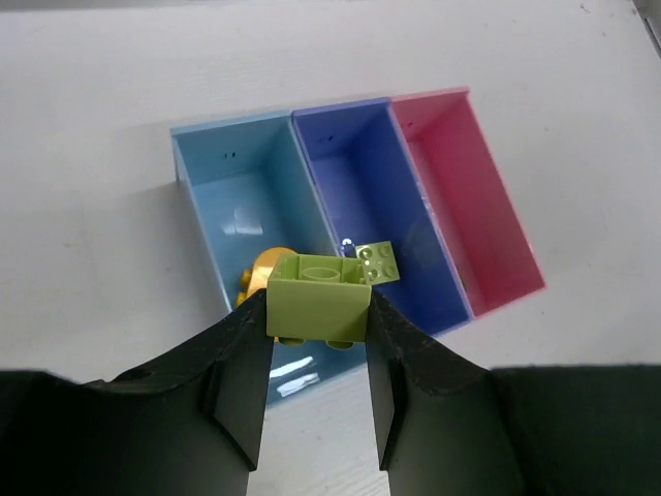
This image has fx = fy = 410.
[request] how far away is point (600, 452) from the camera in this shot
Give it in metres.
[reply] 0.029 metres.
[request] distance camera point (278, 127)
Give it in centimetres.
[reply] 26.8 centimetres.
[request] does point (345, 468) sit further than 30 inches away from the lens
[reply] No.
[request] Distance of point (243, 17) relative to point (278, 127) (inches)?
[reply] 6.1 inches.
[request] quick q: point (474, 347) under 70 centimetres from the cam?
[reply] Yes.
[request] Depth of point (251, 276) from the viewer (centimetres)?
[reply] 26.8 centimetres.
